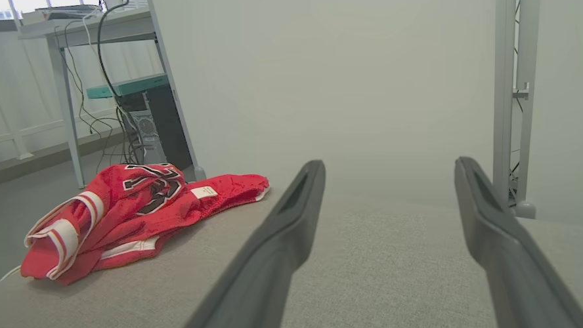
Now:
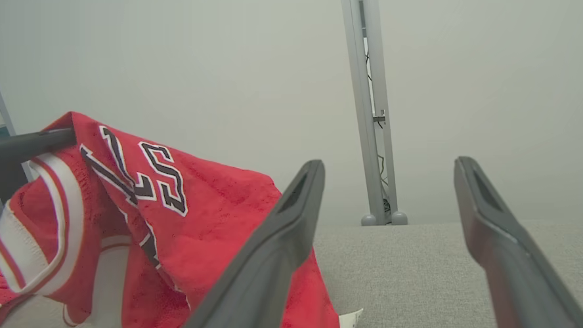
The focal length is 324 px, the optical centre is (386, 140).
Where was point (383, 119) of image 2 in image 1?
[524, 95]
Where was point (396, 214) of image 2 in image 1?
[522, 204]
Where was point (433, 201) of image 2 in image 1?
[572, 199]
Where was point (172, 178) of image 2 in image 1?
moved
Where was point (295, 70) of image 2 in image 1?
[430, 34]
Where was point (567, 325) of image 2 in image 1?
on the gripper
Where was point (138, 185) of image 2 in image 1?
moved
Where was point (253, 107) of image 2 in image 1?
[382, 72]
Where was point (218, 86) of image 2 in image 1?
[349, 48]
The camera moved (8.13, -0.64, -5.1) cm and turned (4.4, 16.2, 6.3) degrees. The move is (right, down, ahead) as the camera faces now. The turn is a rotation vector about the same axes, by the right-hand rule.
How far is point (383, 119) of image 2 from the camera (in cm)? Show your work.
Same point in image 1: (524, 95)
Lens distortion: small
Without the rotation = (524, 95) rotated by (-4.4, -16.2, -6.3) degrees = (421, 114)
Parallax in x = 421 − 383 = 38 px
Pixels from centre = 421 − 386 = 35 px
Depth = (focal length × move right − pixels from centre × move ahead) ÷ parallax = (324 × 8.13 − 35 × (-5.1)) ÷ 38 = (2634.12 − (-178.5)) ÷ 38 = 2812.62 ÷ 38 = 74.0 cm
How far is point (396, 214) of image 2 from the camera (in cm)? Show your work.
Same point in image 1: (522, 204)
Lens distortion: small
Without the rotation = (522, 204) rotated by (-4.4, -16.2, -6.3) degrees = (432, 215)
Parallax in x = 432 − 396 = 36 px
Pixels from centre = 432 − 386 = 46 px
Depth = (focal length × move right − pixels from centre × move ahead) ÷ parallax = (324 × 8.13 − 46 × (-5.1)) ÷ 36 = (2634.12 − (-234.6)) ÷ 36 = 2868.72 ÷ 36 = 79.7 cm
